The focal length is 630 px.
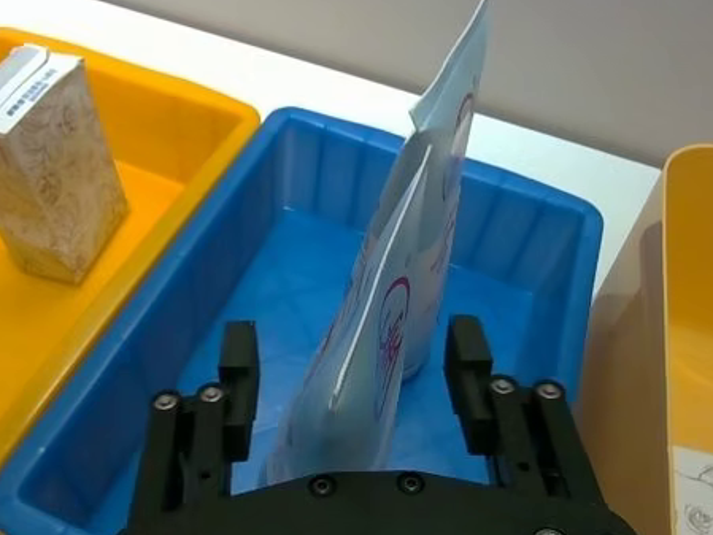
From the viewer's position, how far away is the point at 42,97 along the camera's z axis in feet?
0.799

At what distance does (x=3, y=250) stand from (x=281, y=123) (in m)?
0.162

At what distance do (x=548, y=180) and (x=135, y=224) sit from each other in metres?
0.267

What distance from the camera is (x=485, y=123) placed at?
1.493 ft

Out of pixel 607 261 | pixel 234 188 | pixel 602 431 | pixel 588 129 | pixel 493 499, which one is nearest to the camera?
pixel 493 499

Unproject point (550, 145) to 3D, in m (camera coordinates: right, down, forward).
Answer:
(0.137, -0.087, 0.447)

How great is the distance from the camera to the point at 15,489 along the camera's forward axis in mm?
188

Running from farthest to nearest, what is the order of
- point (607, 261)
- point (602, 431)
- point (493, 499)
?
point (607, 261), point (602, 431), point (493, 499)

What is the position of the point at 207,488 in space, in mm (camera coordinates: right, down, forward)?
(-31, 46, 127)

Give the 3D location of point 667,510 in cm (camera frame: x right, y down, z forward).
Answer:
(8.5, 6.6, 17.2)

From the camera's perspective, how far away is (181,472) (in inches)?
5.35

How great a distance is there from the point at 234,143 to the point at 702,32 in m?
0.282

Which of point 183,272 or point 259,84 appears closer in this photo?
point 183,272

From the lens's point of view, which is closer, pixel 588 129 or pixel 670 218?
pixel 670 218

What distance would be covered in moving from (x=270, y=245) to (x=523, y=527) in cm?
25.7

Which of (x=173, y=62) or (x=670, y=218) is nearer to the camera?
(x=670, y=218)

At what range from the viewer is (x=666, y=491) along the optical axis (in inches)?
6.89

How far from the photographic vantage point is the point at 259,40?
47.8 cm

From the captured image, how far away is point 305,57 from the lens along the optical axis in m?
0.478

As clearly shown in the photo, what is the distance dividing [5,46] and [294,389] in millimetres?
247

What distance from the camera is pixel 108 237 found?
32.9 centimetres

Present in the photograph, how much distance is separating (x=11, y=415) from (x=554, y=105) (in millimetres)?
383

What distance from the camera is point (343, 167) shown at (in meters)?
0.337
